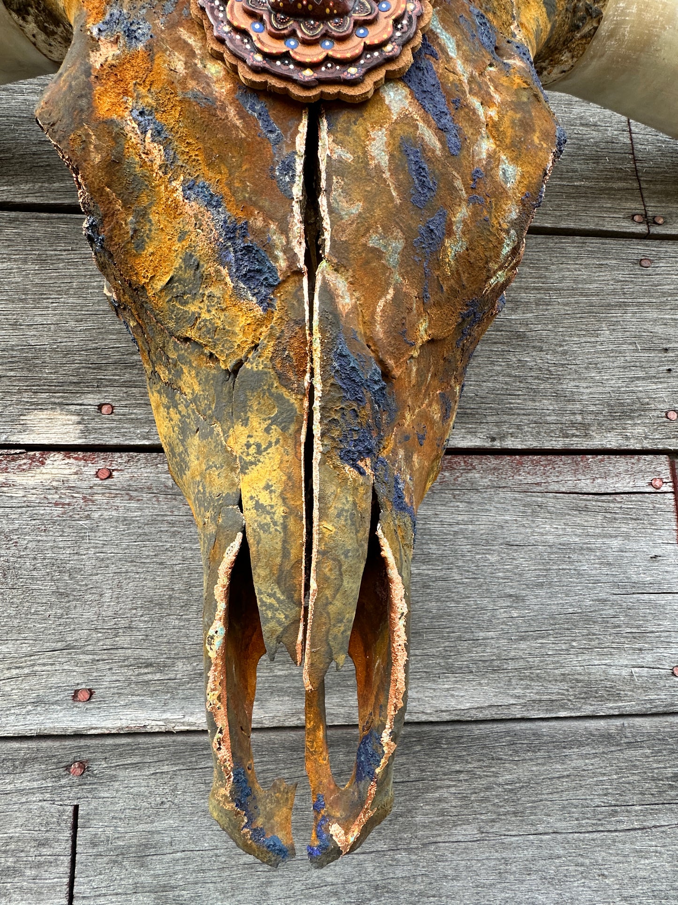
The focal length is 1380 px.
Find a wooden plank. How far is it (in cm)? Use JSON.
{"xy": [592, 173], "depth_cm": 74.7}
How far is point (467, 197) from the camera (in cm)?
48.7
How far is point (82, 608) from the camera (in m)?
0.630
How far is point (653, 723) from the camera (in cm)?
66.4
